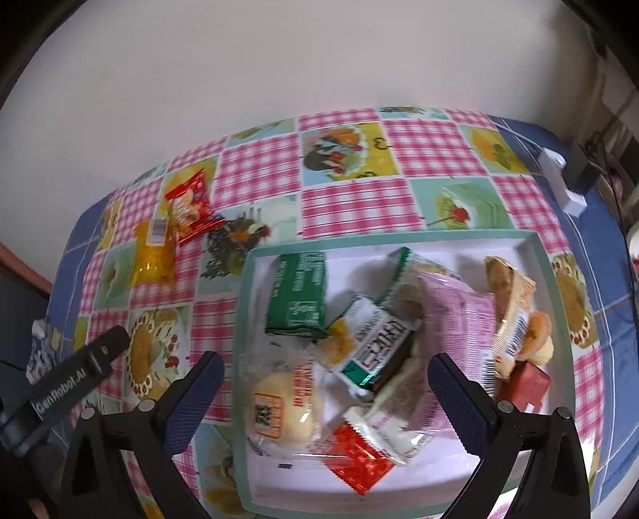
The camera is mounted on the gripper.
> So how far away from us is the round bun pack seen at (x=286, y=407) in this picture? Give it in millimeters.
approx. 138 millimeters
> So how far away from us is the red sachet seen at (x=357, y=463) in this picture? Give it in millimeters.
approx. 147 millimeters
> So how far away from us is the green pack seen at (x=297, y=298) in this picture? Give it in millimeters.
approx. 181 millimeters
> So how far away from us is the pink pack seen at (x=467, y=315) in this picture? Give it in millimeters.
approx. 124 millimeters
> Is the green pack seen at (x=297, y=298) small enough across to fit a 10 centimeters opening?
yep
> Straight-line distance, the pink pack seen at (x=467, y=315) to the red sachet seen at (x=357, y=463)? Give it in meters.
approx. 0.133 meters
